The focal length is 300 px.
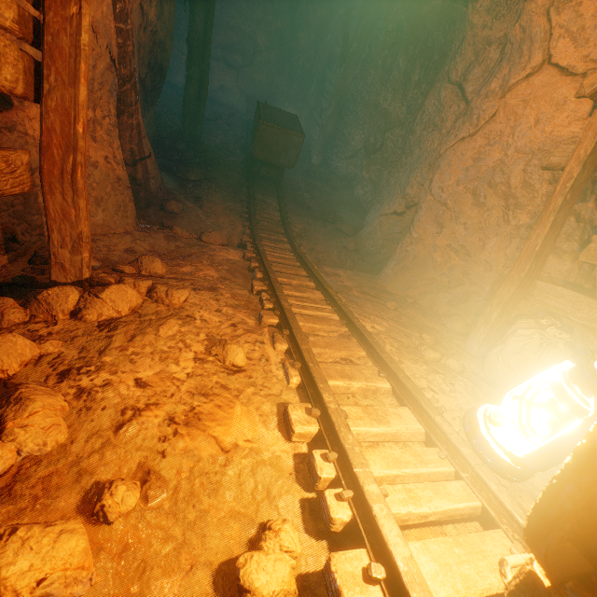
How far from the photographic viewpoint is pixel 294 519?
1.34 meters

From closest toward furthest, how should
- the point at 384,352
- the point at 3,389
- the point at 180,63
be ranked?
the point at 3,389 → the point at 384,352 → the point at 180,63

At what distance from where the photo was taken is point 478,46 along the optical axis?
4711mm

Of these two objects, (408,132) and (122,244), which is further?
(408,132)

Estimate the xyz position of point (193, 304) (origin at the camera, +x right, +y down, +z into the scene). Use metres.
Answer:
(-0.89, 0.05, 2.54)

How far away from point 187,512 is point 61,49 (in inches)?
101

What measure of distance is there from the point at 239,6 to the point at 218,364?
12.9 meters

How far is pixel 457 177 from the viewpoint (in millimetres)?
4672

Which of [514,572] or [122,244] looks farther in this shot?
[122,244]

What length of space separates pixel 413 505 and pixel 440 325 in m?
3.26

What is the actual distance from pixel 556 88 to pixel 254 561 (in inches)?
207

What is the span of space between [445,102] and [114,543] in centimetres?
688

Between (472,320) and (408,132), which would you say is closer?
(472,320)

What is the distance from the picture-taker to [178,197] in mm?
5629

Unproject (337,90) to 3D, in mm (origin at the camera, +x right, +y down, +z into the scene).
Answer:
(1153, -6210, 8891)

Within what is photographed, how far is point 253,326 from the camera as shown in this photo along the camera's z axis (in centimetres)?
268

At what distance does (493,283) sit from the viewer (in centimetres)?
411

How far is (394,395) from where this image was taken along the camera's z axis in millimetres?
2256

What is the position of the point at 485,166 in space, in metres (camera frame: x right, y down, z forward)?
(2.70, -1.91, 4.31)

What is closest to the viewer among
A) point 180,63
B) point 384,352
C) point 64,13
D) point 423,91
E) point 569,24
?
point 64,13

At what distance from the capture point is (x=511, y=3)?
420cm

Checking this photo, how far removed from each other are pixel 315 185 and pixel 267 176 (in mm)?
2015

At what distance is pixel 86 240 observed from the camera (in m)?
2.18
